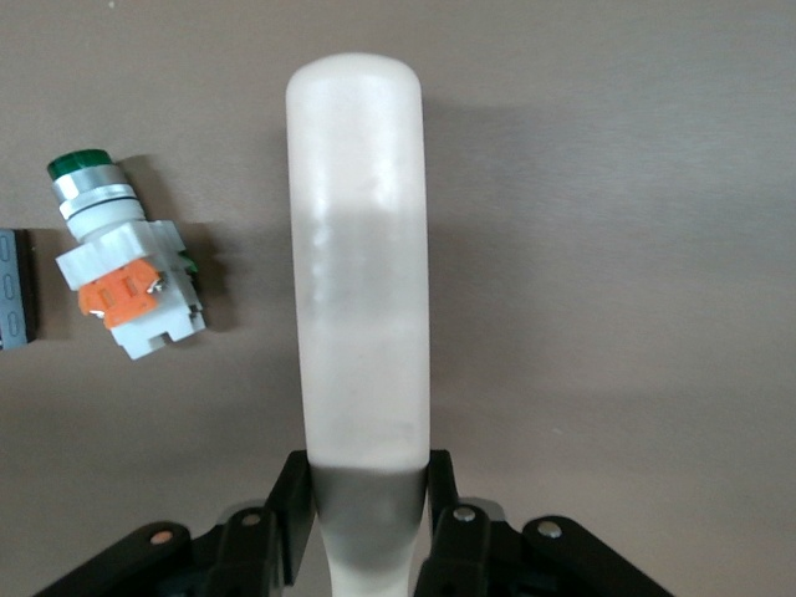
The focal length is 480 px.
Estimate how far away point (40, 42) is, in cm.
20.2
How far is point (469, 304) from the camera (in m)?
0.203
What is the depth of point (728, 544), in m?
0.209
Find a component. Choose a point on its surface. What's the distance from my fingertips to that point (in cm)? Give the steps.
Where the fingertips would meet: at (369, 475), depth ≈ 16.4 cm
Component: at (128, 268), depth ≈ 18.8 cm
Ahead = object depth - fingertip depth = 18.8 - 16.4 = 2.4 cm
Right of the fingertips ≈ -9.6 cm
Down from the fingertips ≈ -7.2 cm
Distance = √(ahead² + right² + down²) = √(2.4² + (-9.6)² + (-7.2)²) = 12.2 cm
